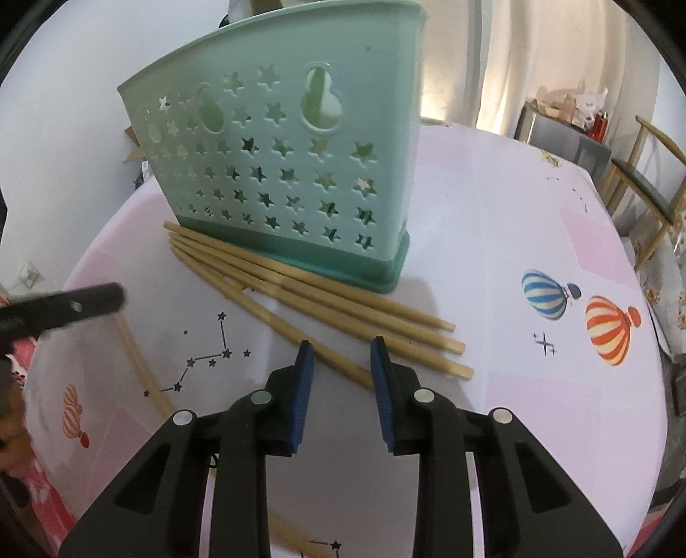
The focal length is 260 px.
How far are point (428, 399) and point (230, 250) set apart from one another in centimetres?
15.0

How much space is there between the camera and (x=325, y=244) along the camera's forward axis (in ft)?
0.47

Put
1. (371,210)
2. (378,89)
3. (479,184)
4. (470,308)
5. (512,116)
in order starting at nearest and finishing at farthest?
1. (378,89)
2. (371,210)
3. (470,308)
4. (479,184)
5. (512,116)

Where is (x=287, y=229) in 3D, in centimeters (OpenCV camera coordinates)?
(-3.0, -3.0, 14.5)

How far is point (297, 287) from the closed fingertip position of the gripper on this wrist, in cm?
4.8

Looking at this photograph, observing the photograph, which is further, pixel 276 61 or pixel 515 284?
pixel 515 284

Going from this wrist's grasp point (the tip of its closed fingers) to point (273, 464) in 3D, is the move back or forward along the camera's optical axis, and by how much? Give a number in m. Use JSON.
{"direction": "back", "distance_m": 0.030}

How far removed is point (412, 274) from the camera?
0.529 feet

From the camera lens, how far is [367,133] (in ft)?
0.28

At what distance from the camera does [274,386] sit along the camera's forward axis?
84 millimetres

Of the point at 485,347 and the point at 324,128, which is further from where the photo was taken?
the point at 485,347

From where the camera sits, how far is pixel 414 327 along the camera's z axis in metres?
0.14

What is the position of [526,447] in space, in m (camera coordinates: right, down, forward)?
(0.051, 0.045, 0.048)

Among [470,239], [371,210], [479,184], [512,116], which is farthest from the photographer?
[512,116]

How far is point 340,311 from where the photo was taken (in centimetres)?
14.5

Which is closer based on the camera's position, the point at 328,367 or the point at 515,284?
the point at 328,367

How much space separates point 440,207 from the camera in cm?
20.2

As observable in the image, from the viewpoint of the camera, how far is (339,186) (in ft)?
0.36

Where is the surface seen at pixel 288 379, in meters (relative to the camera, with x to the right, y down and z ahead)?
(-0.018, 0.034, 0.087)

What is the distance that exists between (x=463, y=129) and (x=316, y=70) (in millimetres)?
350

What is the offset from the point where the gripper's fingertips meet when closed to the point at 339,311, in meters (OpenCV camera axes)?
(-0.002, -0.021, 0.016)

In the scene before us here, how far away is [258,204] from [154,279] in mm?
117

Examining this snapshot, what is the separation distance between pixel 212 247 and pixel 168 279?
0.152 feet

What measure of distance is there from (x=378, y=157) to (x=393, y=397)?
0.282ft

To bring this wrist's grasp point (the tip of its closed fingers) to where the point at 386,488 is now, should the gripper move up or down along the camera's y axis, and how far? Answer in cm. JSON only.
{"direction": "down", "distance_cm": 5.5}

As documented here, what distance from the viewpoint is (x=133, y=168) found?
1000 mm

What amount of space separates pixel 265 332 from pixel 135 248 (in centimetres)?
17.8
